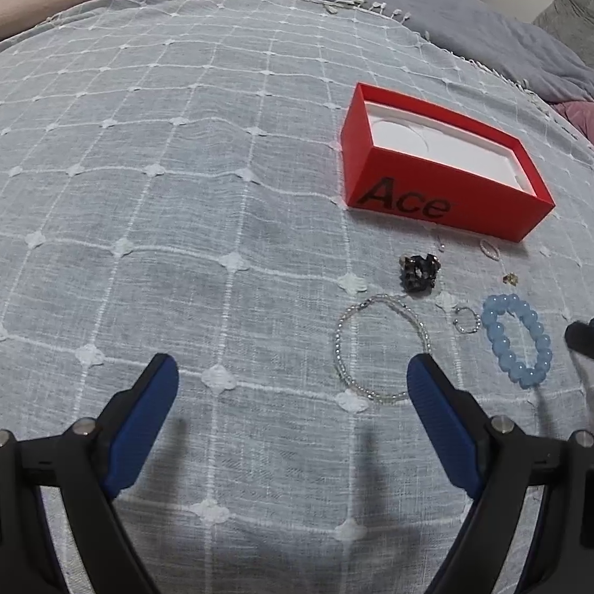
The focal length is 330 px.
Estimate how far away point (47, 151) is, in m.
0.222
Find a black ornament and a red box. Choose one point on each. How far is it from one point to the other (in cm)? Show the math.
Black ornament: at (418, 271), depth ~ 20.2 cm
Red box: at (391, 180), depth ~ 21.0 cm
Gap across the image ~ 6.4 cm
Depth gap = 21.0 - 20.2 = 0.8 cm
Total distance = sqrt(gap across the image**2 + depth gap**2) = sqrt(6.4**2 + 0.8**2) = 6.4 cm
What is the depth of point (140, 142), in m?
0.238
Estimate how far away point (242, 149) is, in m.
0.247
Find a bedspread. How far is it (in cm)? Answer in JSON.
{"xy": [121, 187], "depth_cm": 20.9}
